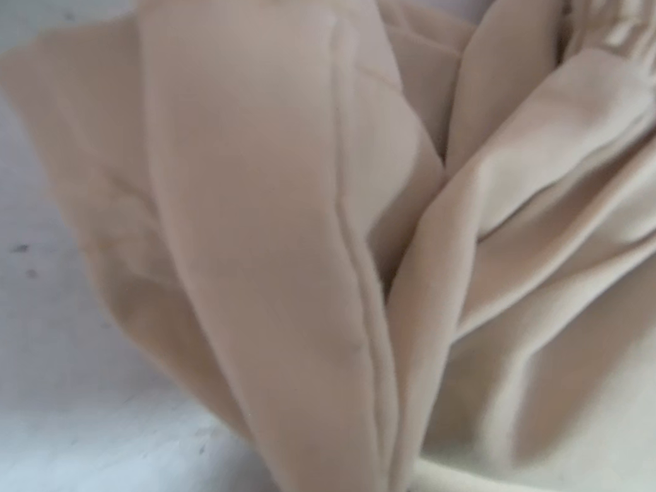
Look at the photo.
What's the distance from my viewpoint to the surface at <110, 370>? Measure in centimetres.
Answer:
I'd say 11 cm.
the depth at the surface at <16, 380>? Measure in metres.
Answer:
It's 0.10 m away.
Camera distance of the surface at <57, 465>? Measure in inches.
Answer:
That's 4 in.
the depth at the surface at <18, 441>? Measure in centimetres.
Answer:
I'd estimate 10 cm.
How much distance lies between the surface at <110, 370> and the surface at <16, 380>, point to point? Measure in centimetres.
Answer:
It's about 2 cm.
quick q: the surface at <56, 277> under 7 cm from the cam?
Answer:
no
